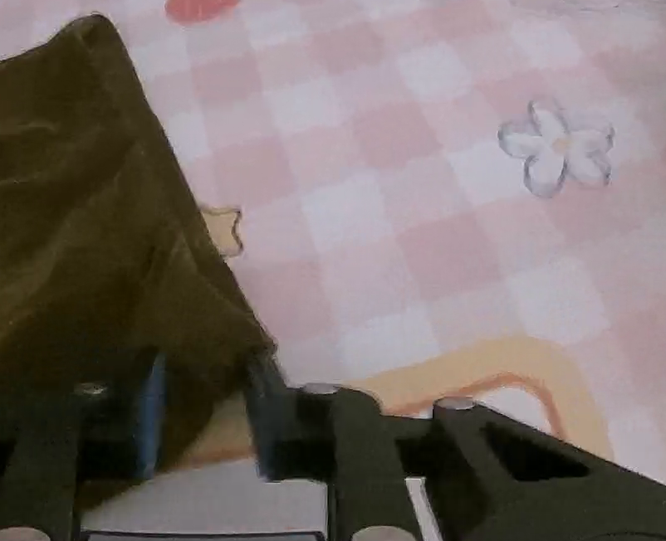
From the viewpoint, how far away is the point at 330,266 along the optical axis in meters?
0.186

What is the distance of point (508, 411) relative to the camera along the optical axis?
159mm

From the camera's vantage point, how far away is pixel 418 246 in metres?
0.188

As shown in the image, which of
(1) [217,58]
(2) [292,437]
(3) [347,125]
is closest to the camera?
(2) [292,437]

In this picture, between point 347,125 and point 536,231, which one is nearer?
point 536,231

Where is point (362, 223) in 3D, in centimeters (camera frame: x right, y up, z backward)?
(0.9, 1.4, -19.4)

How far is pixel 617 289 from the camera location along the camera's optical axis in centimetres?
17.5

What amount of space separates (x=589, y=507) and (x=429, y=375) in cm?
10.1

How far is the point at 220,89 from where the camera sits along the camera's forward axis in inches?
9.08

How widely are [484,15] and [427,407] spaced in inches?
6.66

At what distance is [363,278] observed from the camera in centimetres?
18.3

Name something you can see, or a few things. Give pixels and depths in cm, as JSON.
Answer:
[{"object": "pink checked worktop", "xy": [428, 177], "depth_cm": 20.1}]

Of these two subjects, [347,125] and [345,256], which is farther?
[347,125]

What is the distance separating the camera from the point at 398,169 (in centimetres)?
20.4

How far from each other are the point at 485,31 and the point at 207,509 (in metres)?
0.204

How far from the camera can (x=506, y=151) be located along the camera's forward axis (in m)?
0.205

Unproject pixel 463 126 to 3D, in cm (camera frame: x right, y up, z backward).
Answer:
(4.7, 4.9, -21.2)

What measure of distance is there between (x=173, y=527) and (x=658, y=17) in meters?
0.276
